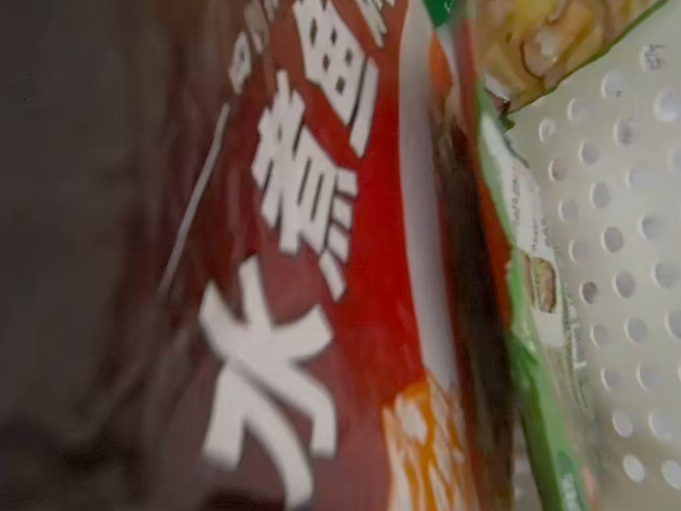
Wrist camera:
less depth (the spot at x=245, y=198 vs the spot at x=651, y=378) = The spot at x=245, y=198
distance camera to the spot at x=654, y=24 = 0.18 metres
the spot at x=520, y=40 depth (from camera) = 0.20 metres
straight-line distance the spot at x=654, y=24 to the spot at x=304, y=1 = 0.12 metres
